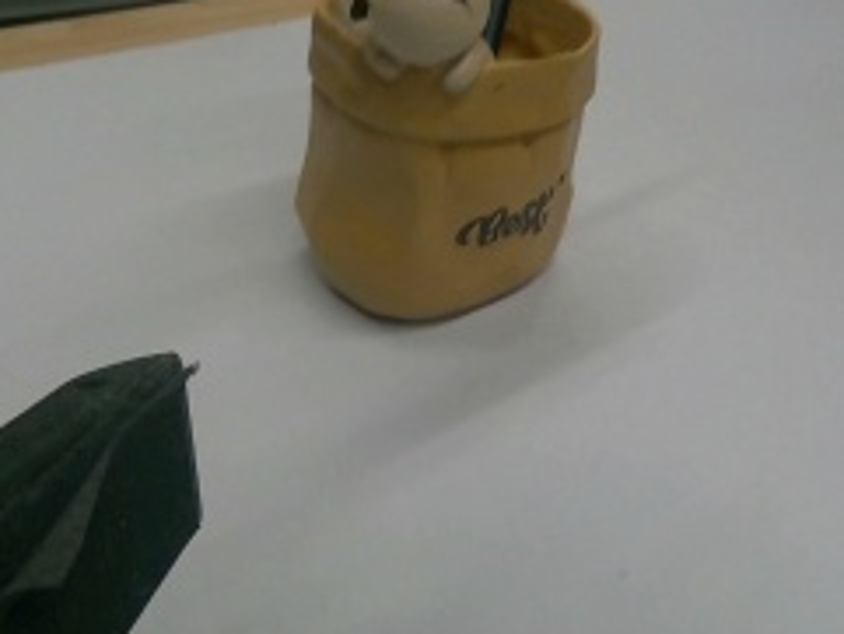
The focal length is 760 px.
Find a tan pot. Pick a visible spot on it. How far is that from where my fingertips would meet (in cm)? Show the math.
Where the fingertips would meet: at (553, 395), depth ≈ 11.4 cm
Tan pot: at (439, 173), depth ≈ 19.1 cm
Ahead = object depth − fingertip depth = 19.1 − 11.4 = 7.7 cm
Right of the fingertips ≈ -2.2 cm
Down from the fingertips ≈ -5.0 cm
Distance = √(ahead² + right² + down²) = √(7.7² + (-2.2)² + (-5.0)²) = 9.4 cm
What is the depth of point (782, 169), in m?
0.32
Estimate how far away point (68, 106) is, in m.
0.30
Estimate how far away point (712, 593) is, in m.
0.17
